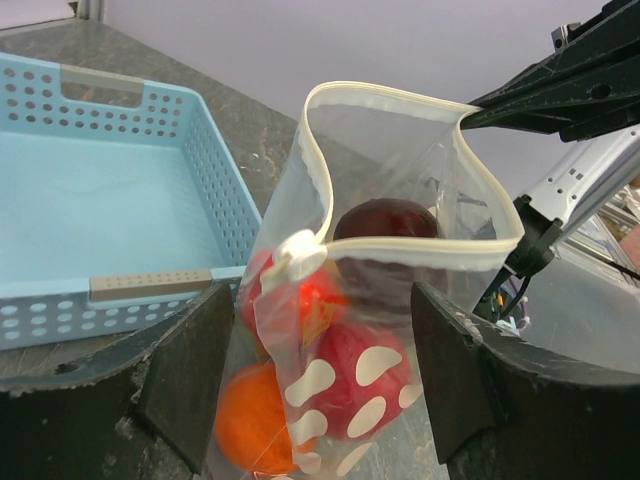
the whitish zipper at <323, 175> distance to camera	151 mm
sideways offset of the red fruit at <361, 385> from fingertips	right by 19 mm
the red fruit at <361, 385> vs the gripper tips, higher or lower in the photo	lower
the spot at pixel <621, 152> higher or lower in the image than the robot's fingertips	higher
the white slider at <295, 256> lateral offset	left by 9 mm
